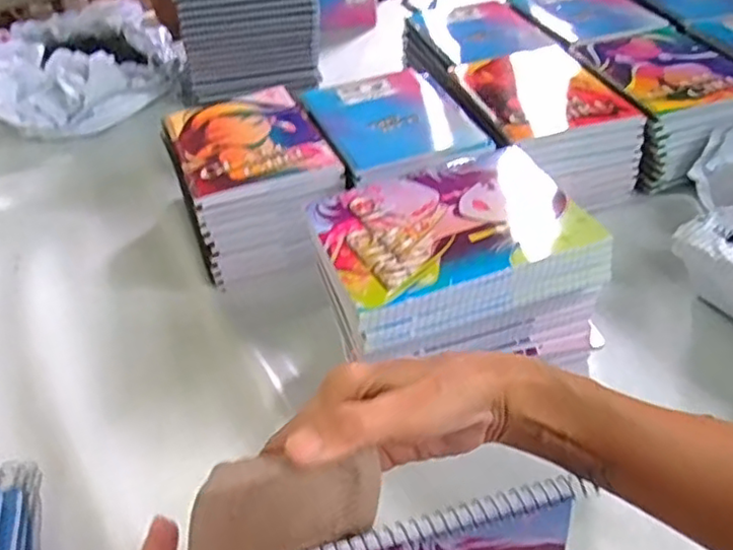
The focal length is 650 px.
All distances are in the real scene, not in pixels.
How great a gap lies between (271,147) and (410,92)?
19.6 cm

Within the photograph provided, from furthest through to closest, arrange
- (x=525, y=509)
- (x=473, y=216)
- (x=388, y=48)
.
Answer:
(x=388, y=48)
(x=473, y=216)
(x=525, y=509)

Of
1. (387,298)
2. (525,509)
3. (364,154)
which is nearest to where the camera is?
(525,509)

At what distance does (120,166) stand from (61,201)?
92 mm

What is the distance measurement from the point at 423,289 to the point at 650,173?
1.479 ft

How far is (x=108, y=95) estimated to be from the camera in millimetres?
974

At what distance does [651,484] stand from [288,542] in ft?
0.59

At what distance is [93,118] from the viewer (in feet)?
3.24

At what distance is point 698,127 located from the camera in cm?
71.7

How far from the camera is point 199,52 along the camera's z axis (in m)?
0.98

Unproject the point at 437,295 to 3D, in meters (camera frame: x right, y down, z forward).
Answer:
(0.049, 0.014, 0.447)

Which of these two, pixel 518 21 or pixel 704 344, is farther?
pixel 518 21

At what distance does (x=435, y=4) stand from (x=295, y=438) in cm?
124.4

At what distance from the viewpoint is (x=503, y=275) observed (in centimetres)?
45.7

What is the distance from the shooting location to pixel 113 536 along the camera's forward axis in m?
0.49

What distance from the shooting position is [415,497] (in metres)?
0.49

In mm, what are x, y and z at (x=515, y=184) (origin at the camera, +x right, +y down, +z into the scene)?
(120, -73, 522)

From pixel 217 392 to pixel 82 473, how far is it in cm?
12.5

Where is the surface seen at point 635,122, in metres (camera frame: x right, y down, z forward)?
(0.292, -0.166, 0.703)

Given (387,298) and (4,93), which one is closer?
(387,298)

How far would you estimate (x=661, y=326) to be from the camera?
610 millimetres

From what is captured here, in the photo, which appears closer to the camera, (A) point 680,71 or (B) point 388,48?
(A) point 680,71

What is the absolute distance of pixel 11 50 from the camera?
0.97m
